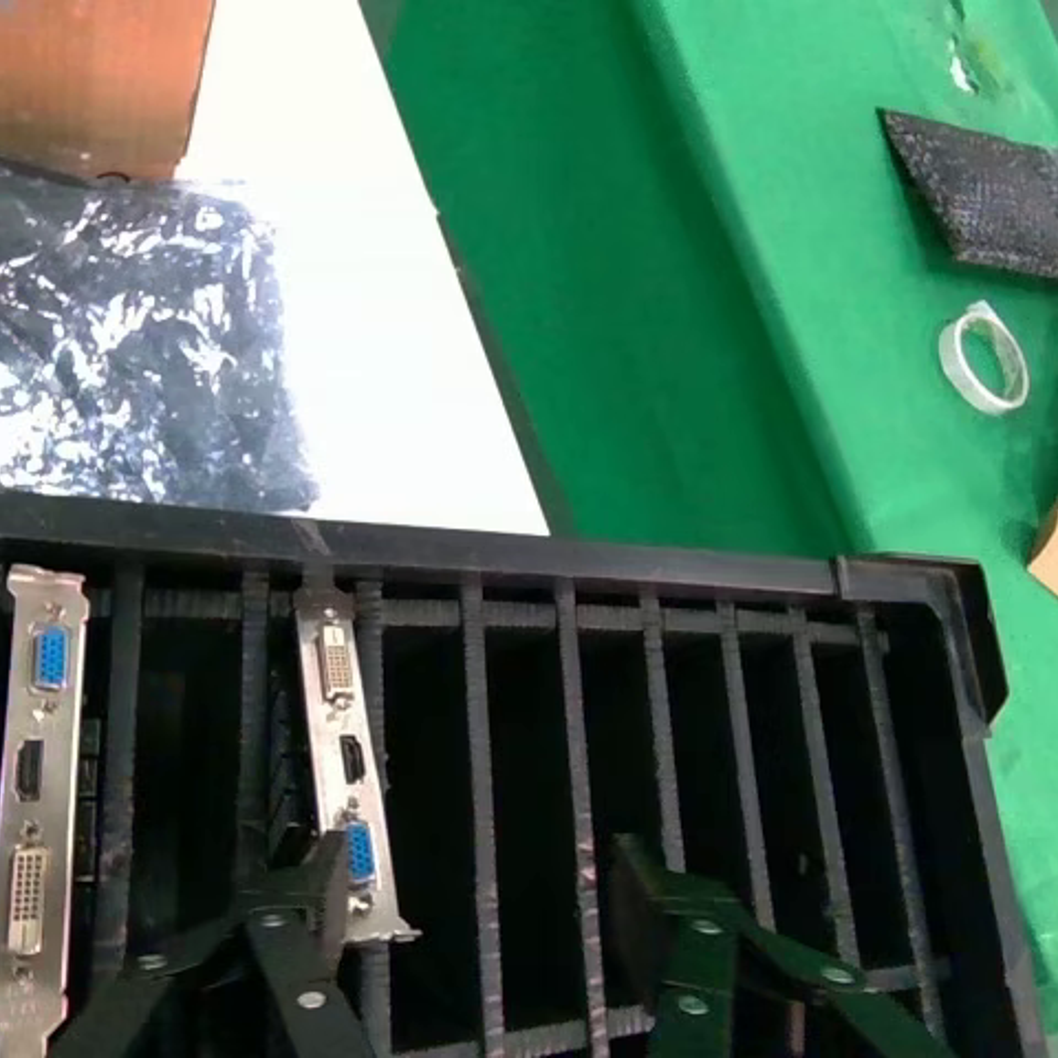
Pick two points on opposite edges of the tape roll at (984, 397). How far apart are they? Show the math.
Actual size ~ 9.0 cm
Opposite edges: (954, 322), (1018, 407)
Size in pixels = sqrt((1018 - 954)**2 + (407 - 322)**2) = 106 px
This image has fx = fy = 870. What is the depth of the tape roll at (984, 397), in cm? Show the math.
Depth = focal length * actual size / size in pixels = 870 * 9.0 / 106 = 73.9 cm
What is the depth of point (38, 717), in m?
0.208
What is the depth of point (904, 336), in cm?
69.3
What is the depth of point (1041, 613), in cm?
67.0
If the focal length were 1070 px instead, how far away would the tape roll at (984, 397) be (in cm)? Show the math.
Depth = focal length * actual size / size in pixels = 1070 * 9.0 / 106 = 90.8 cm
